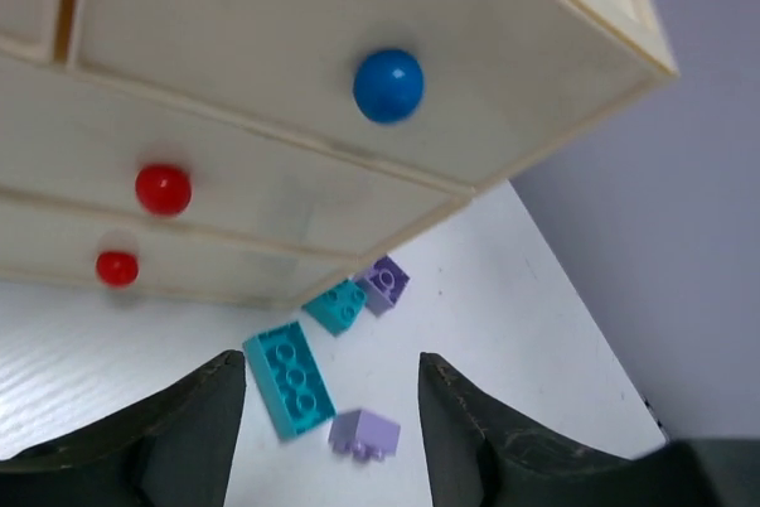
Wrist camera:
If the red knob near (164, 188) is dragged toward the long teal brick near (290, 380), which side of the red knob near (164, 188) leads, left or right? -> Right
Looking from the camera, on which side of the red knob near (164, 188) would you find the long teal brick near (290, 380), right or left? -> Right
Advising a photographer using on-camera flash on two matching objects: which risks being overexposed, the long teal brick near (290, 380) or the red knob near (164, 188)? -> The red knob
